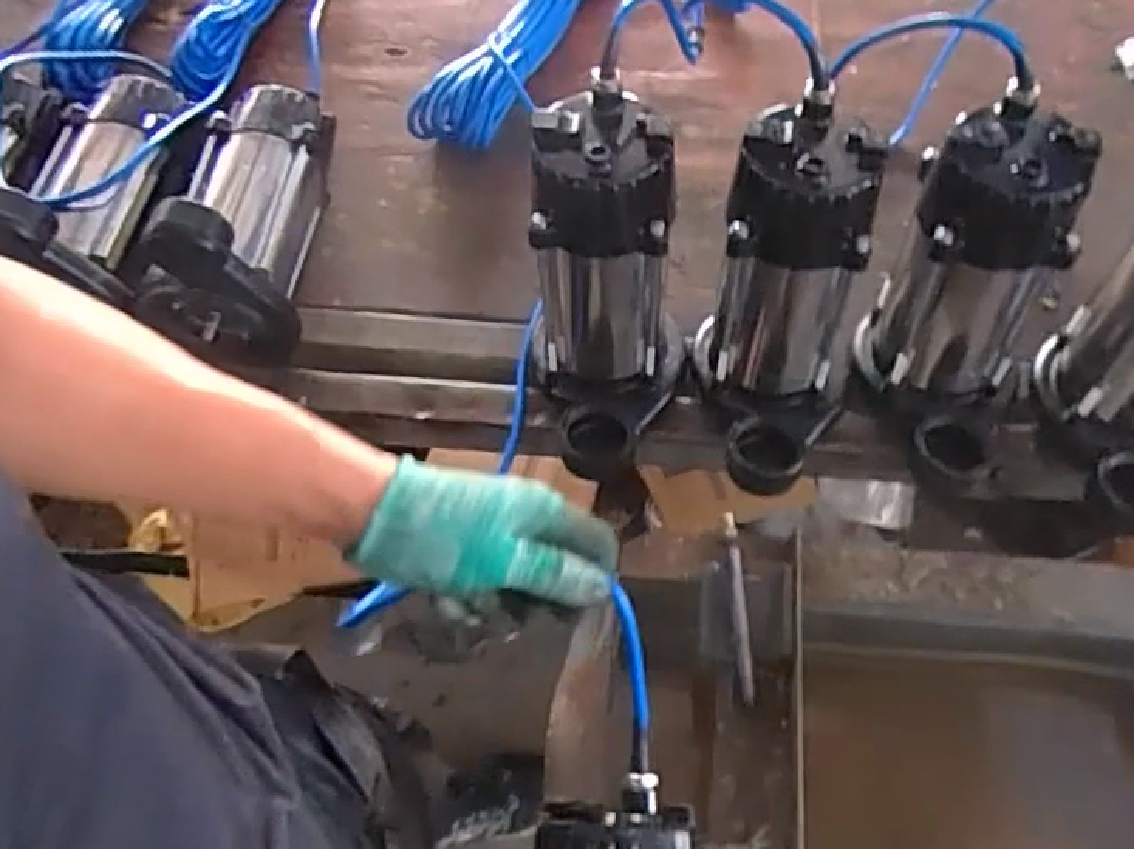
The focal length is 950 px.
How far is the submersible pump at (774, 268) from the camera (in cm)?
63.9
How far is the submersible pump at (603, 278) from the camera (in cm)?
65.2
